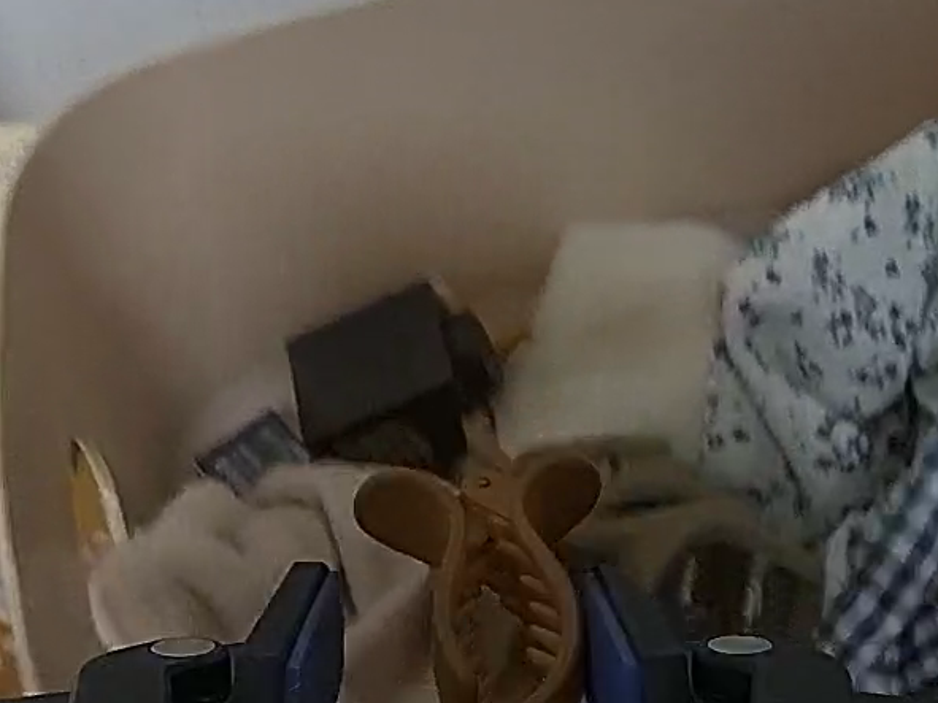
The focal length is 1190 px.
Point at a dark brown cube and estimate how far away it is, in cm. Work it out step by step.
Location: (380, 367)
Edges: (296, 401), (499, 364)
Size in the image = √((499 - 296)² + (401 - 364)²) = 206 px
Actual size ≈ 4.9 cm
Distance from the camera = focal length × actual size / size in the image = 1190 × 4.9 / 206 = 28.3 cm
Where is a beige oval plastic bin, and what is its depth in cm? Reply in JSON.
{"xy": [624, 18], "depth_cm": 26.5}
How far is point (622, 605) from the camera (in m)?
0.12
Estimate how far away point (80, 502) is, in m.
0.21
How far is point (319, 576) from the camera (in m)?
0.13
